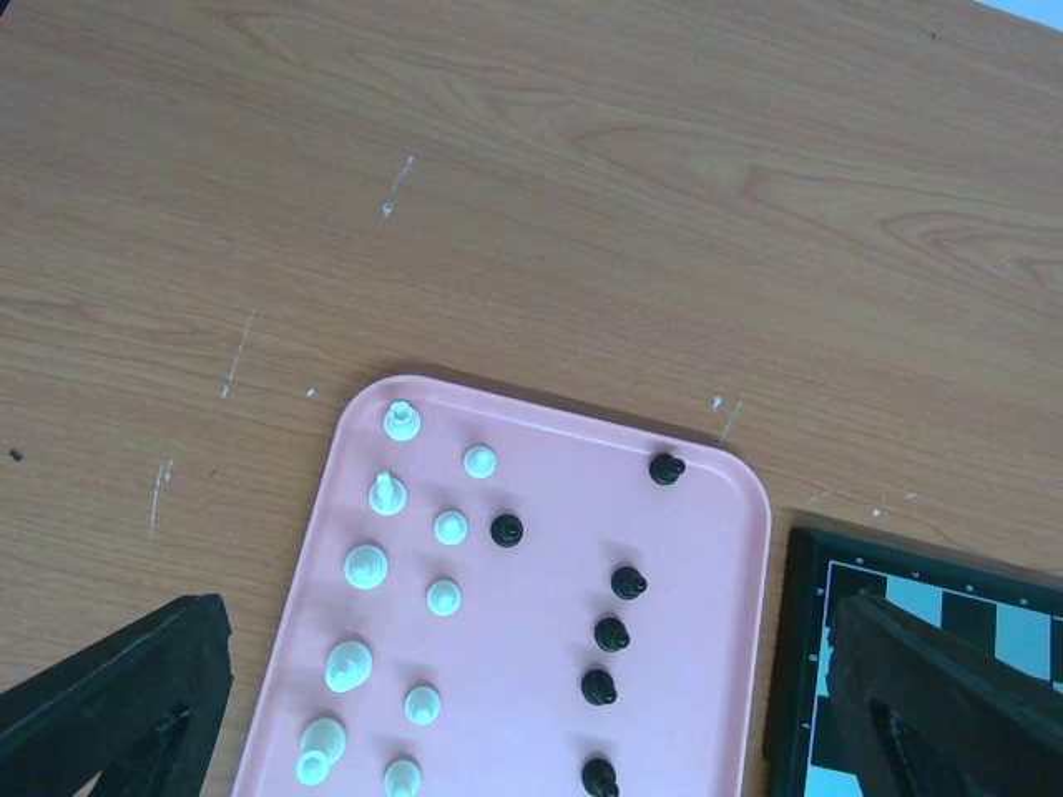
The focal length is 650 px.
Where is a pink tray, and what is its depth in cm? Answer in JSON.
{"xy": [515, 731], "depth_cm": 29.6}
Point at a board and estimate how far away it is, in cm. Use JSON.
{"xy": [1002, 613], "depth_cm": 33.3}
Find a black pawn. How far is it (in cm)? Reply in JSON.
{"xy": [666, 469], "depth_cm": 32.9}
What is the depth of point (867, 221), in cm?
39.5
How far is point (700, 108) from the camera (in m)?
0.395
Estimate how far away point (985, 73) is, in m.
0.440
